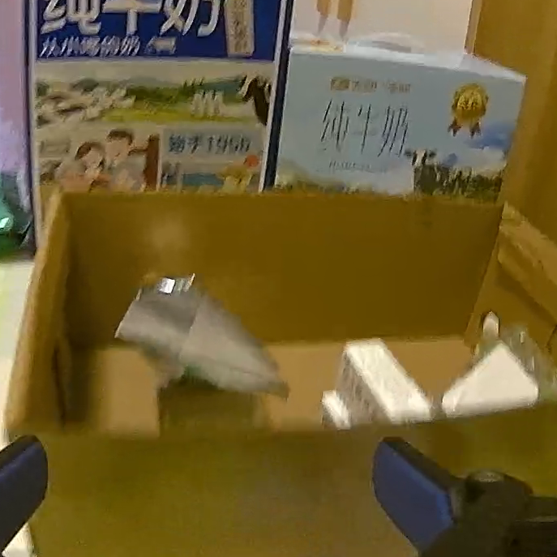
- What is the true length of the crinkled silver pouch, not its size in pixels?
- Roughly 80 millimetres
- In terms of distance to the camera, which is greater: the open cardboard box or the crinkled silver pouch?
- The crinkled silver pouch
